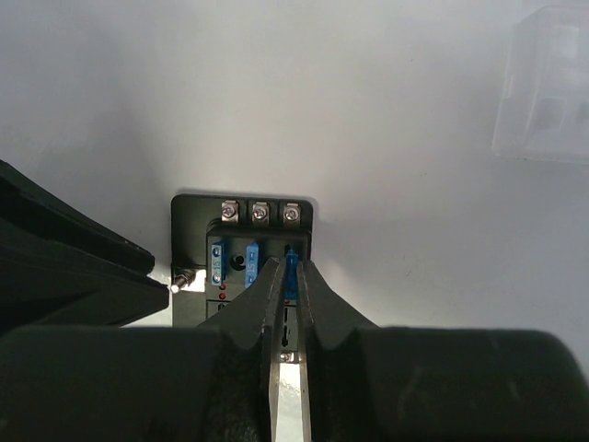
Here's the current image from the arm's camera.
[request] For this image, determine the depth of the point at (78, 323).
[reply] 5.7 inches
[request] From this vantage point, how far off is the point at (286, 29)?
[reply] 6.5 inches
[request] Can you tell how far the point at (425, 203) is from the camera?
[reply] 6.9 inches
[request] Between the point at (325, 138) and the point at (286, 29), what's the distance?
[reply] 2.1 inches
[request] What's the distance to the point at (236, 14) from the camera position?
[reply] 6.5 inches
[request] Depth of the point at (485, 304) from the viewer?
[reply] 7.1 inches
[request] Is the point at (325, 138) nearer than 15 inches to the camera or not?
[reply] Yes
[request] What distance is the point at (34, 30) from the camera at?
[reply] 6.9 inches
